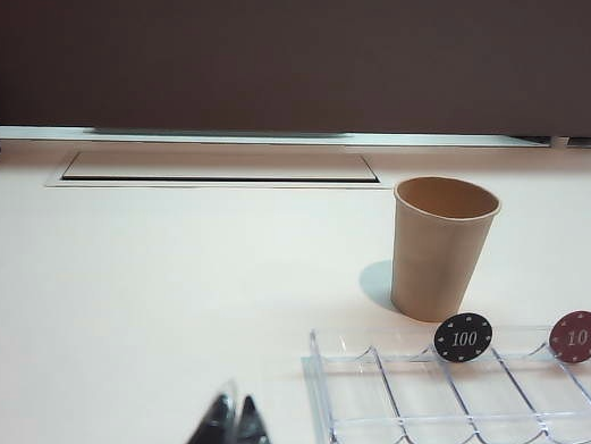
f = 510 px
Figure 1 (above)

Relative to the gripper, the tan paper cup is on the right.
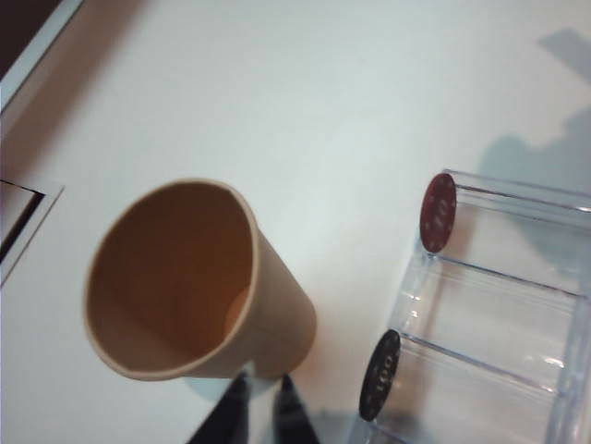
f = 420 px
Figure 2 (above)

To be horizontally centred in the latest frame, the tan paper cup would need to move right.
